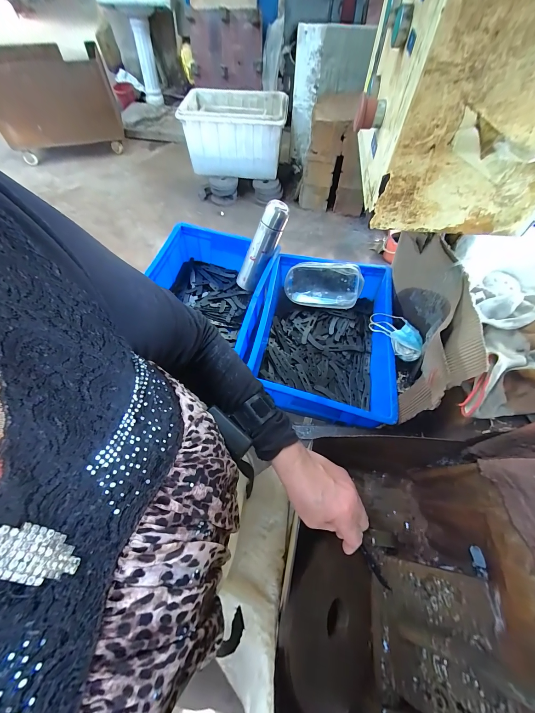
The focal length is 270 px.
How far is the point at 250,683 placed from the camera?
39.0cm

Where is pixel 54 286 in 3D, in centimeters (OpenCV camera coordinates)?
(-12.9, -4.2, 16.3)

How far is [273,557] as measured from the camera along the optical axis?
0.423 meters

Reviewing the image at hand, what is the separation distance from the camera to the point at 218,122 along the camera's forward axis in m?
1.648

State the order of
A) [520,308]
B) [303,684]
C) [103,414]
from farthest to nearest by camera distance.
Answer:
[520,308]
[303,684]
[103,414]

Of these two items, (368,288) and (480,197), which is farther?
(368,288)

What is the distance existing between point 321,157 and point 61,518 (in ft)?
6.853

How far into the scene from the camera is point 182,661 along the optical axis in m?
0.169

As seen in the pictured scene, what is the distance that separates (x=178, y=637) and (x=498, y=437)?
436mm

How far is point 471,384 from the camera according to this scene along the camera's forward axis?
38.5 cm

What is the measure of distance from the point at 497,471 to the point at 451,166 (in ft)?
1.143

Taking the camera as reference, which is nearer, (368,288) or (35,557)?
(35,557)

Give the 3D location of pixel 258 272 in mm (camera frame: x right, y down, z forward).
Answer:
(-26, -230, 738)

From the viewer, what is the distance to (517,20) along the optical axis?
0.676 ft

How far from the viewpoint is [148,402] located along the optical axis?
204mm

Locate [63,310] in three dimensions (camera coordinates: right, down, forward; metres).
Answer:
(-0.125, -0.028, 0.165)

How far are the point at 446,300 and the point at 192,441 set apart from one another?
0.479 metres

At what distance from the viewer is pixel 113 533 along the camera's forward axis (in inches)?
6.41

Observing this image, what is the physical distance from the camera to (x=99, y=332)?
0.184m

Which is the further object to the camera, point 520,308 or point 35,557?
point 520,308

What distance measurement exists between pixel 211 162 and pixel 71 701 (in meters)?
2.236

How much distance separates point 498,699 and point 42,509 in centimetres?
46.6

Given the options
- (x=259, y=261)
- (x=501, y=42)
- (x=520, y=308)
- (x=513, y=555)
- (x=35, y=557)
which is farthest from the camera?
(x=259, y=261)
